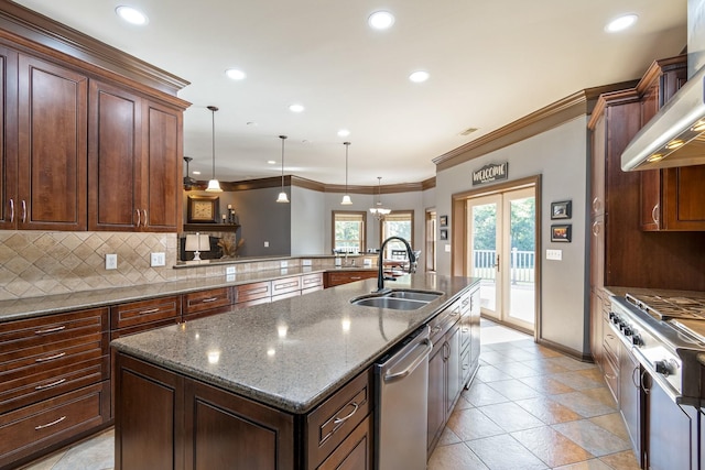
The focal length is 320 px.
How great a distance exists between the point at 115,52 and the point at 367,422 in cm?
322

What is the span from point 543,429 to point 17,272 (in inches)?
154

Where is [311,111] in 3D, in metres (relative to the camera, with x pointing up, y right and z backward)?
(1.48, -0.50, -3.85)

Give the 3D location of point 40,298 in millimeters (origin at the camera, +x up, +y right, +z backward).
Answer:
(-461, -2252, -2307)

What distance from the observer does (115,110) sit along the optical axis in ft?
8.36

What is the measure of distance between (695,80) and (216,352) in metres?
1.91

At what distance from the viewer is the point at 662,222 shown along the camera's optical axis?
7.48ft

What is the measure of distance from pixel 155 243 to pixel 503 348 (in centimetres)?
405

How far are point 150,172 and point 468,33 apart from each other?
2.82 m

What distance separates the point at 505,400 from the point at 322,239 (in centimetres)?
650

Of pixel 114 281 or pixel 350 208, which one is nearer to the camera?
pixel 114 281

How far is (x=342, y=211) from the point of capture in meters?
8.95

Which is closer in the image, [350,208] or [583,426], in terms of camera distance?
[583,426]

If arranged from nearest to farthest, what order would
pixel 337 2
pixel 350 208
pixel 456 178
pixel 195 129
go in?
pixel 337 2, pixel 195 129, pixel 456 178, pixel 350 208

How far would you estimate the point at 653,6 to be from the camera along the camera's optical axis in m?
2.08

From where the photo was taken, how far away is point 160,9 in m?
2.10

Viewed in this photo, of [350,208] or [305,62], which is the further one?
[350,208]

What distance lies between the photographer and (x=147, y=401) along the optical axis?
3.99 ft

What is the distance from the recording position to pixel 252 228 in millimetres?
7945

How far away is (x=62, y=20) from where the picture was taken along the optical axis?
2.21 meters

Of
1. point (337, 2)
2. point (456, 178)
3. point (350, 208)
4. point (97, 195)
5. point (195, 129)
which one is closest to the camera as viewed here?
point (337, 2)

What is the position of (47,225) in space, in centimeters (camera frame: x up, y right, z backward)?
(7, -210, -220)

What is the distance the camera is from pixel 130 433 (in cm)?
129
